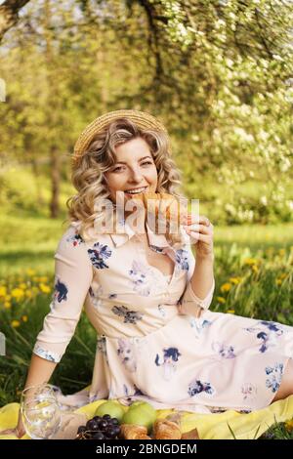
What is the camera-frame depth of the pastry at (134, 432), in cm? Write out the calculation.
Edges: (120, 431), (148, 431)
True span parallel to the image plane ~ 10.2 cm
Apparent span = 148 - 120 = 28 px
Focal length ~ 690 px
Depth = focal length * true span / apparent span = 690 * 10.2 / 28 = 251.4 cm
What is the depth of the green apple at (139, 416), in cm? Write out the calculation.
Edges: (125, 412), (156, 419)
True span parallel to the image plane ~ 12.5 cm
Apparent span = sqrt((156 - 125)**2 + (419 - 412)**2) = 32 px
Depth = focal length * true span / apparent span = 690 * 12.5 / 32 = 269.5 cm
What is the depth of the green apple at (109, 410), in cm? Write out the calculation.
Edges: (97, 407), (124, 413)
True span parallel to the image plane ~ 11.3 cm
Apparent span = sqrt((124 - 97)**2 + (413 - 407)**2) = 28 px
Depth = focal length * true span / apparent span = 690 * 11.3 / 28 = 278.5 cm
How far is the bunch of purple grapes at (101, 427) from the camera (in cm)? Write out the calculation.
Edges: (77, 430), (120, 429)
True span parallel to the image plane ~ 16.4 cm
Apparent span = sqrt((120 - 77)**2 + (430 - 429)**2) = 43 px
Depth = focal length * true span / apparent span = 690 * 16.4 / 43 = 263.2 cm
